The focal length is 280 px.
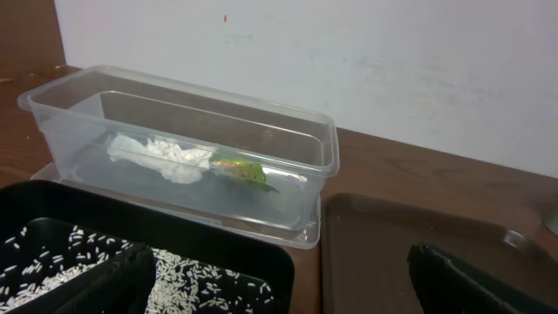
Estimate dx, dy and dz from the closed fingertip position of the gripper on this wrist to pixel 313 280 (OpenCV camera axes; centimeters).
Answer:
(3.3, 8.9, 18.7)

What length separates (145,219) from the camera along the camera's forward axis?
10.61 inches

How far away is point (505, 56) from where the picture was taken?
51.0cm

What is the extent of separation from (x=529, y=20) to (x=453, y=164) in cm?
27.4

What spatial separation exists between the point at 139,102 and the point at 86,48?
36.4 centimetres

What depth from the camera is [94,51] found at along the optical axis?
62.2 centimetres

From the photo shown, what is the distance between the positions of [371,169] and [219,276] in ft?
1.076

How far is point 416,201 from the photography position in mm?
437

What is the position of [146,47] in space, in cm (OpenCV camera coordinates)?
(-28.9, -23.6, 60.2)

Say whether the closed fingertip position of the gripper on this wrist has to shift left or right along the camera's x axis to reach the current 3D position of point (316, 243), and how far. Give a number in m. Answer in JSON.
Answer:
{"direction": "right", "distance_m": 0.042}

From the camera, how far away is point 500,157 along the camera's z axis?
23.80 inches

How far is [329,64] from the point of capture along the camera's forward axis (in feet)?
1.846

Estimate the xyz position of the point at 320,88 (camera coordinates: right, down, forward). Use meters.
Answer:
(0.082, -0.144, 0.590)

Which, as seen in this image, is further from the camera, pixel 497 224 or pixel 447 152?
pixel 447 152

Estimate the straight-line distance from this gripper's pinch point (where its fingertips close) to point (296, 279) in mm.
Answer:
203

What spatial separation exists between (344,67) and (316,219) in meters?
0.343

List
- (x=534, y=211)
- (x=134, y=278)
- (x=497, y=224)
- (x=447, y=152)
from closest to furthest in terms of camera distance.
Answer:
1. (x=134, y=278)
2. (x=497, y=224)
3. (x=534, y=211)
4. (x=447, y=152)

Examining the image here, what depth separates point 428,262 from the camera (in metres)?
0.088

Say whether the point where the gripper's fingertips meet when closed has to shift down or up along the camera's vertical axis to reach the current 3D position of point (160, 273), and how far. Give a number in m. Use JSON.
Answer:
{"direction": "down", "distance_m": 0.071}

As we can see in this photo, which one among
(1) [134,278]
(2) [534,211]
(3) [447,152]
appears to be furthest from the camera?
(3) [447,152]

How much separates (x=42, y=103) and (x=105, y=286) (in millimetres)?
304

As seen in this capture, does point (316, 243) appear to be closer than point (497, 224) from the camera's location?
Yes

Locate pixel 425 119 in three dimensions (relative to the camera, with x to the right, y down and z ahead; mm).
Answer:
(301, -81, 588)

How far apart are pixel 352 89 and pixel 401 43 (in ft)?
0.396

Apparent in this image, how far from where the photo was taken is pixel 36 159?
35.7cm

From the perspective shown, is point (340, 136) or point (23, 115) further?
point (340, 136)

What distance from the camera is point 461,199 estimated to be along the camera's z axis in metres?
0.467
